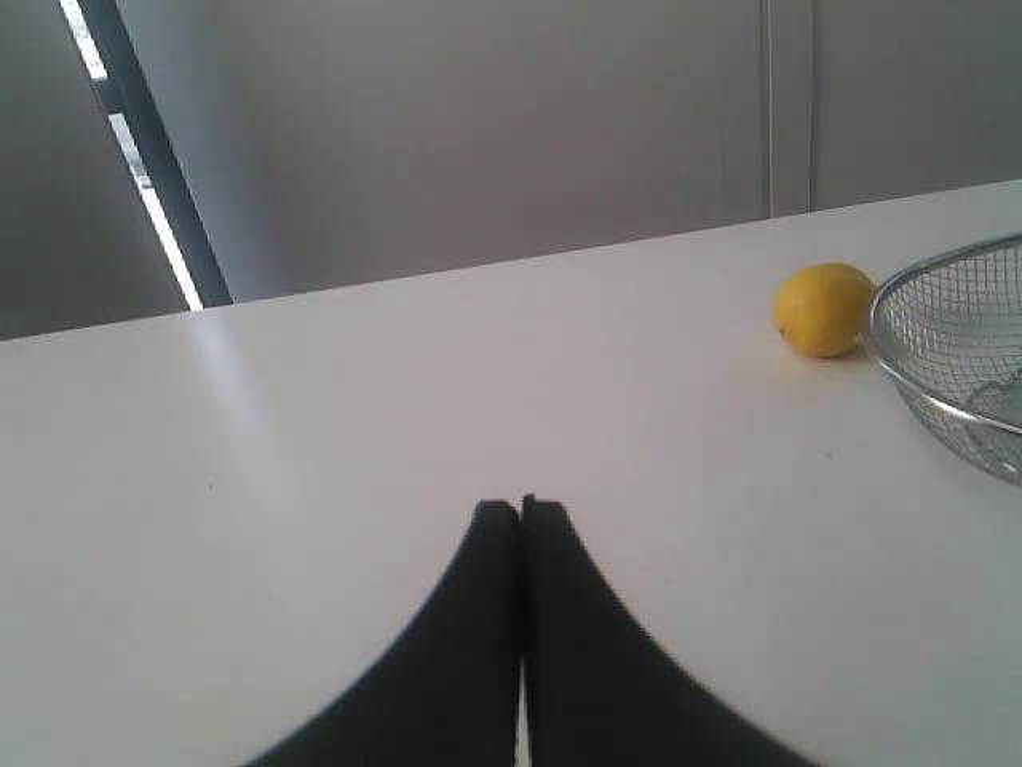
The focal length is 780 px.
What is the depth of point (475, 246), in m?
0.932
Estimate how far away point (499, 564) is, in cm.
9.4
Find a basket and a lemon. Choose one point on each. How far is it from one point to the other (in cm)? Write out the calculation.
Basket: pixel (942, 334), depth ≈ 47.7 cm
Lemon: pixel (821, 304), depth ≈ 46.5 cm
Gap in the image plane ≈ 7.9 cm
Depth gap = 47.7 − 46.5 = 1.2 cm
Total distance = √(gap in the image plane² + depth gap²) = √(7.9² + 1.2²) = 8.0 cm
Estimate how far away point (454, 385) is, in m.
0.542
